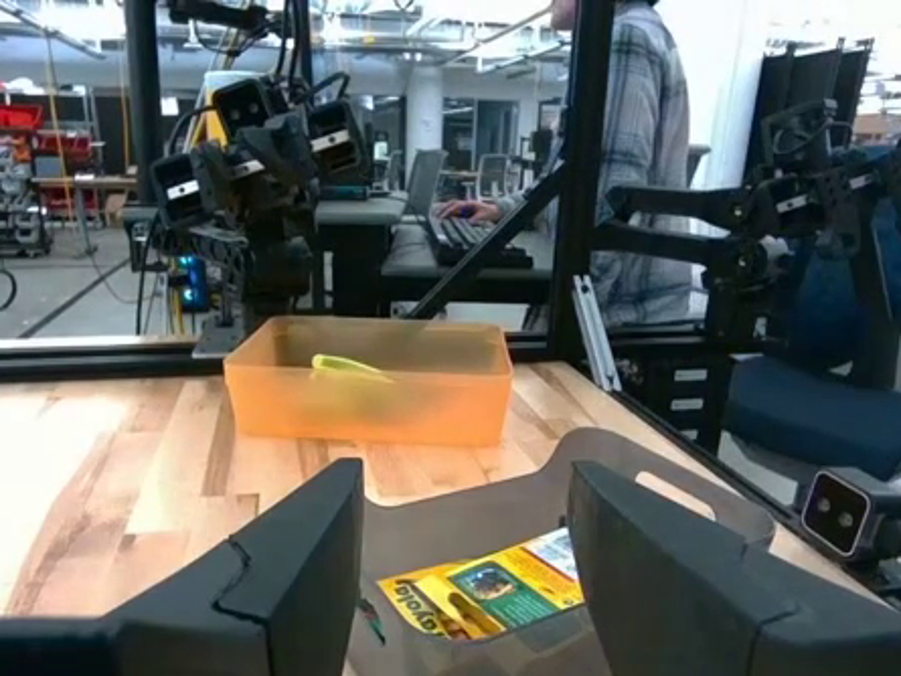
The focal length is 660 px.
The lateral correction needed for the box near 407,383 is to the left.
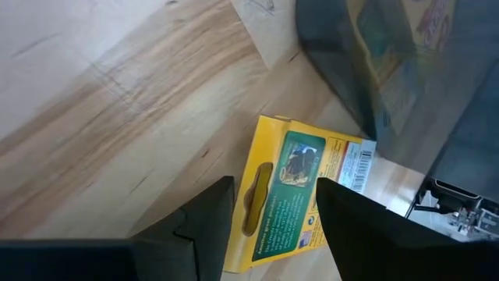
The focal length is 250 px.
The lateral correction needed for the box near 300,152 is to the right.
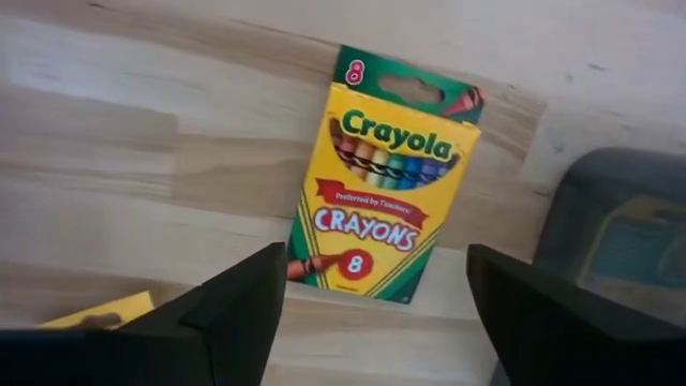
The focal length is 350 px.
The lateral correction needed for the green-and-yellow crayon box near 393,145 is to the right.
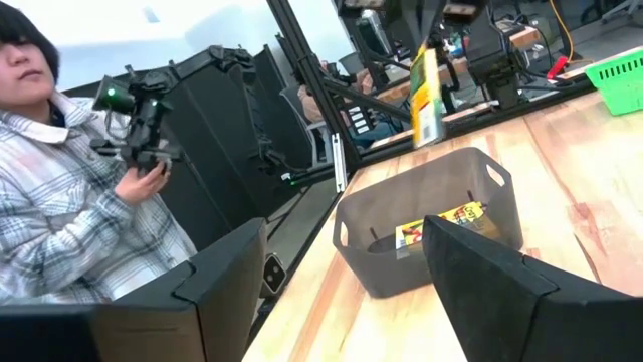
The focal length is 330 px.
The lateral correction needed for the box near 438,186 is to the right.
